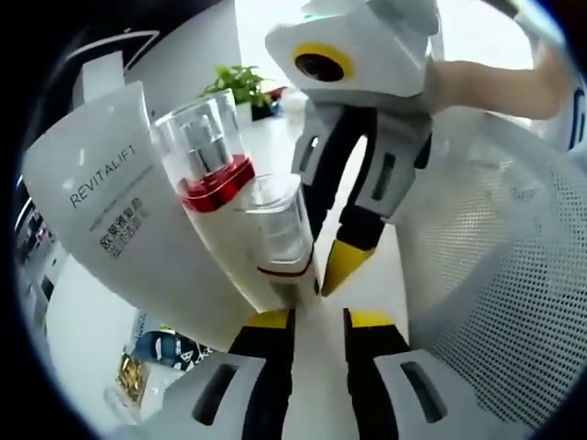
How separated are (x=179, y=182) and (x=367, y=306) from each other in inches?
6.44

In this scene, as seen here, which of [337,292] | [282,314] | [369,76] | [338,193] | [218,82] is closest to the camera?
[369,76]

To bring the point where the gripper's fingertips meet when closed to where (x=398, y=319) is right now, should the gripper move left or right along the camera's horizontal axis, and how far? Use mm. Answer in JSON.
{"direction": "right", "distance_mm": 76}

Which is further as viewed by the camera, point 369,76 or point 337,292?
point 337,292

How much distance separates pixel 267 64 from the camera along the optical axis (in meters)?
1.575

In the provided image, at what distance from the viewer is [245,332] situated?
0.083m

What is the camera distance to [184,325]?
6.8 cm

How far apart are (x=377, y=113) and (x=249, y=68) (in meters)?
1.043

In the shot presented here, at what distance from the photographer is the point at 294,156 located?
0.129 meters

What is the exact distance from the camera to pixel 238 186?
0.083 meters

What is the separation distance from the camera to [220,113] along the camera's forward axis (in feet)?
0.227

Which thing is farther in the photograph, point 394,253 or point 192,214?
point 394,253

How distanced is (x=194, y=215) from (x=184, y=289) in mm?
34

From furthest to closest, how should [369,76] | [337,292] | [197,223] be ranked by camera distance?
1. [337,292]
2. [197,223]
3. [369,76]

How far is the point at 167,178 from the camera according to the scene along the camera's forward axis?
0.202 feet

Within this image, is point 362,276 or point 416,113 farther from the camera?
point 362,276

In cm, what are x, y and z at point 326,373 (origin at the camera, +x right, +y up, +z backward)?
(1.1, -11.2, -11.6)

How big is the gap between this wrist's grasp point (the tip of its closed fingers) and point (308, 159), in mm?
95

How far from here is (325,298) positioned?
166 millimetres

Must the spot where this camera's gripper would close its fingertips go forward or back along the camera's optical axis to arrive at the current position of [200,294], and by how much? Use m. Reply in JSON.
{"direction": "back", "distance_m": 0.049}

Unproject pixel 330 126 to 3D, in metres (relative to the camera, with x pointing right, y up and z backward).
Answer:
(0.012, 0.062, -0.111)

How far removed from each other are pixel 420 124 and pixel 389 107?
0.018m

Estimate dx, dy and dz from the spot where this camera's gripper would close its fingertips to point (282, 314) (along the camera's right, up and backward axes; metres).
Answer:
(-0.015, -0.002, 0.020)

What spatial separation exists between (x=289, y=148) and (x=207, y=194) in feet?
1.435

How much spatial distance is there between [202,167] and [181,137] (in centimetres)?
1.7

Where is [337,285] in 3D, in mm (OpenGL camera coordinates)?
(17, -38, -119)

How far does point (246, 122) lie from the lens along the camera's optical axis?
2.746 feet
